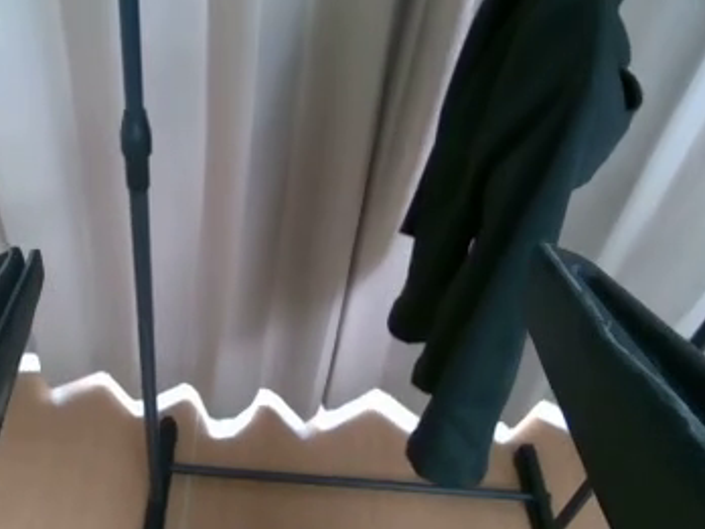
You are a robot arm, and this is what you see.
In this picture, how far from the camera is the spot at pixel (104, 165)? 1.07 meters
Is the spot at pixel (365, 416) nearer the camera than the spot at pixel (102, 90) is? no
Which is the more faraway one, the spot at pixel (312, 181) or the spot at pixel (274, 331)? the spot at pixel (274, 331)
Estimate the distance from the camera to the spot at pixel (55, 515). 1.22 meters
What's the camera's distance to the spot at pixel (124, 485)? 1.30 meters
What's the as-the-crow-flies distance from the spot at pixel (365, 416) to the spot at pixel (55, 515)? 0.72 meters
